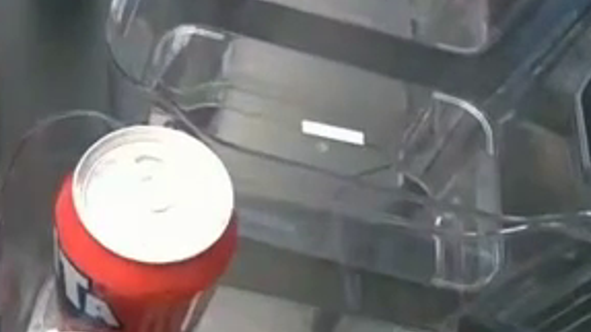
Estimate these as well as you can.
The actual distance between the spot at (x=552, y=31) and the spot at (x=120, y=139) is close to 30 cm.
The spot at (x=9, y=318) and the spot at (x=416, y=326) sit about 22 cm from each other.
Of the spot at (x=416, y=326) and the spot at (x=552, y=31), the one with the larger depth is the spot at (x=552, y=31).
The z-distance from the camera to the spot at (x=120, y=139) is 23 cm.
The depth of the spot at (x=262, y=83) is 44 cm.
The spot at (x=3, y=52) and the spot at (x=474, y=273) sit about 31 cm from each other.
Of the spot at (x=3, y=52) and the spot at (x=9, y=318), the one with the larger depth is the spot at (x=3, y=52).
